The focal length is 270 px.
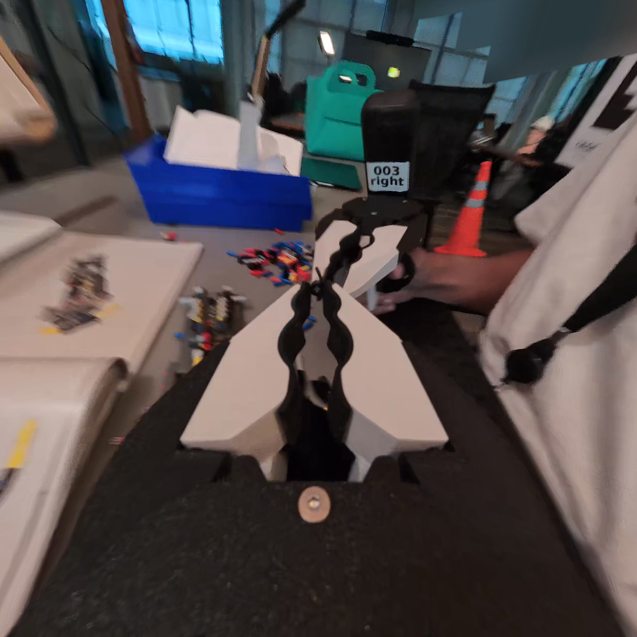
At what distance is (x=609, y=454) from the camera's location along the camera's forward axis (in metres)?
0.200

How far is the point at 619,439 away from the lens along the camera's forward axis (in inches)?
7.75

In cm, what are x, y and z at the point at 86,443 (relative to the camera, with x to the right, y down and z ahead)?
(-15.8, 8.5, 18.2)

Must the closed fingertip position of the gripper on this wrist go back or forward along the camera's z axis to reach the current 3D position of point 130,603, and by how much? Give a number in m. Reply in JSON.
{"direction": "back", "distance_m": 0.114}

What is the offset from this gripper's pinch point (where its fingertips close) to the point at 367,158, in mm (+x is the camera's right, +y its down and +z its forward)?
(44, -132, 92)

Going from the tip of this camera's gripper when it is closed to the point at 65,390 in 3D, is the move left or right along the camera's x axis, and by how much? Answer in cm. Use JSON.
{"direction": "left", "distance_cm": 17.1}

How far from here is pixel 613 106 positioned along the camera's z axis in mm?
502

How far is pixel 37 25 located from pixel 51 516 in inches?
32.90

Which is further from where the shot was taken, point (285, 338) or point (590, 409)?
point (590, 409)

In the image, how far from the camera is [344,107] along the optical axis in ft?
3.592

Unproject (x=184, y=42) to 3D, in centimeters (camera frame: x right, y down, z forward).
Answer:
(-237.9, -489.1, 473.8)

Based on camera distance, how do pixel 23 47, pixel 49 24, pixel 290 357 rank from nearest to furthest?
pixel 290 357
pixel 23 47
pixel 49 24

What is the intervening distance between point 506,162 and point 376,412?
4.860 m

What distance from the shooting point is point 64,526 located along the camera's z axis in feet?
0.517

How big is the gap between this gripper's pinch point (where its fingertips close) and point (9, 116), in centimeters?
46.1

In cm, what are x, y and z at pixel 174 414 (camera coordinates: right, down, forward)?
(-3.8, 2.5, 7.0)

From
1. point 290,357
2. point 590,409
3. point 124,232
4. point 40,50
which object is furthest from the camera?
point 40,50

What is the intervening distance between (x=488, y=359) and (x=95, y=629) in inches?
14.16

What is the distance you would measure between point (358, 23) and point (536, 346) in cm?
727.8

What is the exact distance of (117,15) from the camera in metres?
2.910

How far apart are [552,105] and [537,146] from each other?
96.50 inches

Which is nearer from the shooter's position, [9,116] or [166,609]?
[166,609]

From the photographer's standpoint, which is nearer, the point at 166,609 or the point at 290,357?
the point at 166,609

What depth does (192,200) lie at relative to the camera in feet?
1.486

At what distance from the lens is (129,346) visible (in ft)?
0.846

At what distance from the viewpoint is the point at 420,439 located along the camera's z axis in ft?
0.213

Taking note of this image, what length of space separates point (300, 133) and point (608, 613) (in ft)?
11.307
